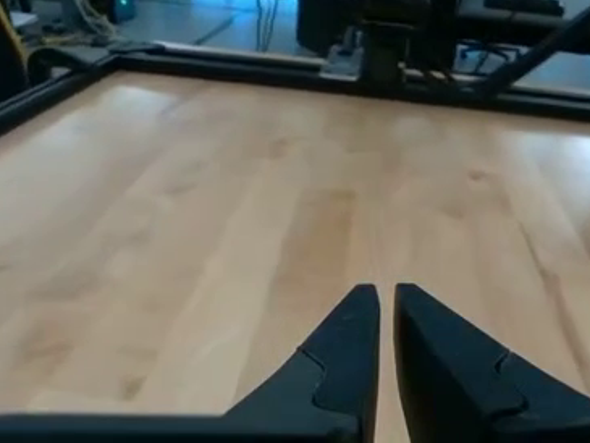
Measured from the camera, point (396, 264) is 0.371m away.
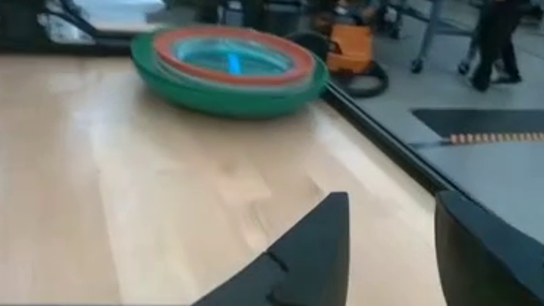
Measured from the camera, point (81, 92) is 0.574m away.
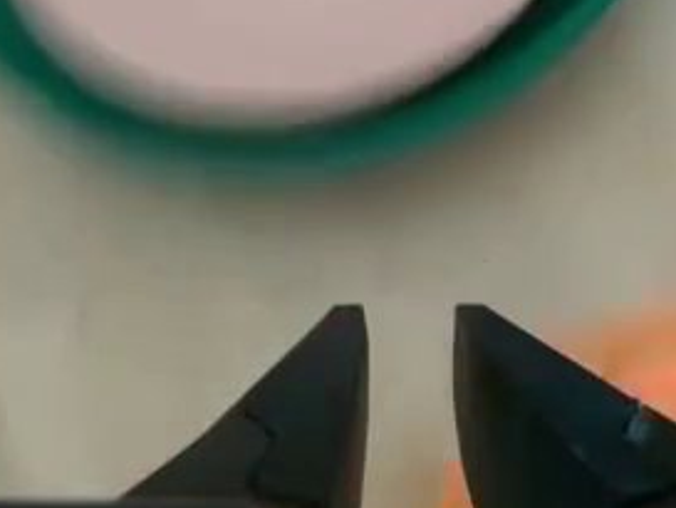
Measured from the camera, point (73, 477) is 0.248m away.
